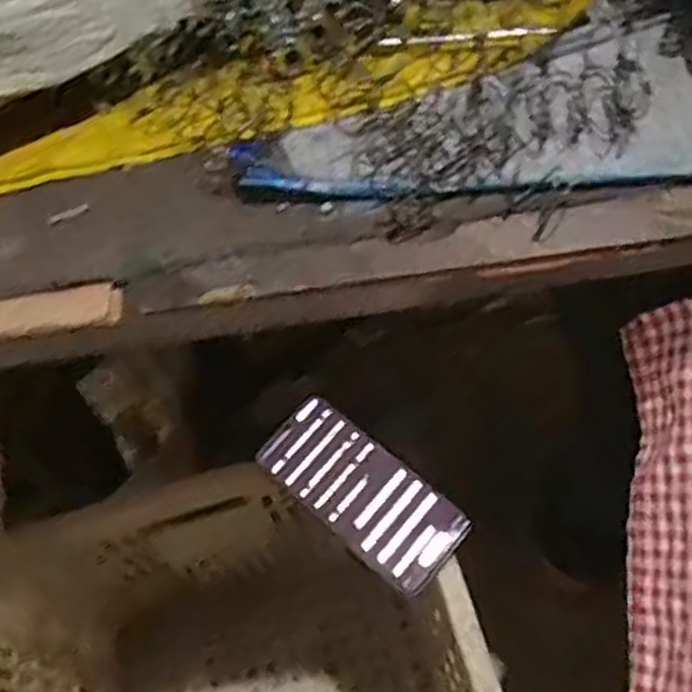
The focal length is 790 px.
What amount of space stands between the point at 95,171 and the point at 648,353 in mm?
313

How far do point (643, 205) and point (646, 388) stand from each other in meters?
0.134

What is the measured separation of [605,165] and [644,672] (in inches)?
10.28

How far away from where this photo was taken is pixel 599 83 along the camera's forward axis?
38.4 centimetres

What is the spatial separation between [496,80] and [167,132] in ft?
0.535

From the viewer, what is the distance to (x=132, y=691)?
0.788 metres

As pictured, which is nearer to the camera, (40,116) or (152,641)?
(40,116)

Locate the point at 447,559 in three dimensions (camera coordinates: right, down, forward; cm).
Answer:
(7.2, 15.0, 54.9)

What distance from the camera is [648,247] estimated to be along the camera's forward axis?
0.349m

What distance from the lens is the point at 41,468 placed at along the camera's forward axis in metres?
0.790

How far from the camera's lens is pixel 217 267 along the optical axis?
0.361m

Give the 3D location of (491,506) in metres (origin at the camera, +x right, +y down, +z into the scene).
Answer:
(0.156, 0.172, 0.834)

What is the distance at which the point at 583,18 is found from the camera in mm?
411

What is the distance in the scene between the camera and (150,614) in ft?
2.650

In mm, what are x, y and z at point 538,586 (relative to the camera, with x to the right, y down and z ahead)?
(199, 249, 802)

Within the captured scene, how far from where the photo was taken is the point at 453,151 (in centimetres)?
37.2

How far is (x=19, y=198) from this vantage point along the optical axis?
1.288 feet

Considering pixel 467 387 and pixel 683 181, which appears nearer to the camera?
pixel 683 181

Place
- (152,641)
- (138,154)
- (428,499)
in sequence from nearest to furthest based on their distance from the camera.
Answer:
(138,154)
(428,499)
(152,641)

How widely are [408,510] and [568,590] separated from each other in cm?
31.0

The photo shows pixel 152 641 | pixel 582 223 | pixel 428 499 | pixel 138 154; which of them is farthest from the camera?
pixel 152 641

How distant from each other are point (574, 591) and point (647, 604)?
390 mm
